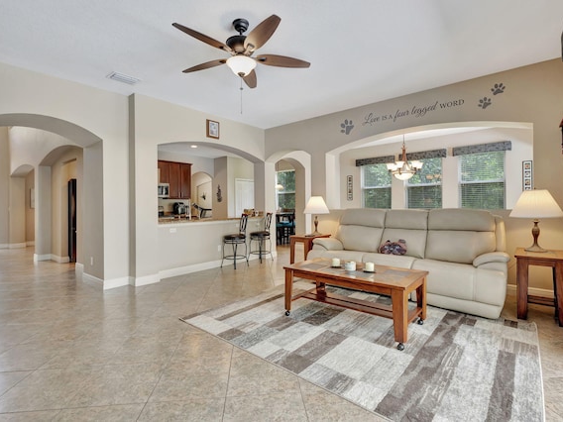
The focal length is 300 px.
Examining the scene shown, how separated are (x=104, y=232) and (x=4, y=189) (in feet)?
23.9

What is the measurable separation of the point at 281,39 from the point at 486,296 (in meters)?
3.35

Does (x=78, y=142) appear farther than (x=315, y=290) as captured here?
Yes

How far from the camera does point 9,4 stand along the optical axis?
256 centimetres

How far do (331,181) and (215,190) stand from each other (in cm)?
536

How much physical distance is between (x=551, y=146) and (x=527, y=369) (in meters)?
2.79

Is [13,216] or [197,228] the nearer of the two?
[197,228]

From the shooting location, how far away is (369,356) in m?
2.40

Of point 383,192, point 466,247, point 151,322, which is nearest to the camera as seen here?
point 151,322

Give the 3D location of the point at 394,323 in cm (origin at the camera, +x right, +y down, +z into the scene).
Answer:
(95, 94, 254)

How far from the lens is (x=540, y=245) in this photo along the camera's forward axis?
12.2ft

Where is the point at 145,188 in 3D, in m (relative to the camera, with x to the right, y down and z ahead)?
(-2.13, -0.35, 4.76)

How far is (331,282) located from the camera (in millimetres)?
2977

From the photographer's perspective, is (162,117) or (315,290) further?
(162,117)

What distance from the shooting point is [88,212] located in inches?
193

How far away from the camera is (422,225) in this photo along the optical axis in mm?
4329

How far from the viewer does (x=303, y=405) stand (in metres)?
1.84

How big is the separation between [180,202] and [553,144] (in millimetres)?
8818

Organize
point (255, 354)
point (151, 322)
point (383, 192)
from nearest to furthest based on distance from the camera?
point (255, 354) < point (151, 322) < point (383, 192)

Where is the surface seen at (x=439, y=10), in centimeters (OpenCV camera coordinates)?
(139, -176, 267)

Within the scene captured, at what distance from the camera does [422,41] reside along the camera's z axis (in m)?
3.17

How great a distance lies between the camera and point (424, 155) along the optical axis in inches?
301

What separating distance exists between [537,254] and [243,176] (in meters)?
8.26
